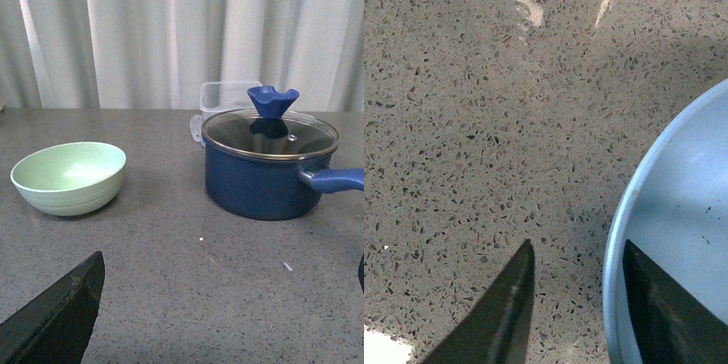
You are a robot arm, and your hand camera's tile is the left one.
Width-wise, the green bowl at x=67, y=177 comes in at 5 inches.
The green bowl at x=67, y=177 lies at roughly 17 inches from the camera.
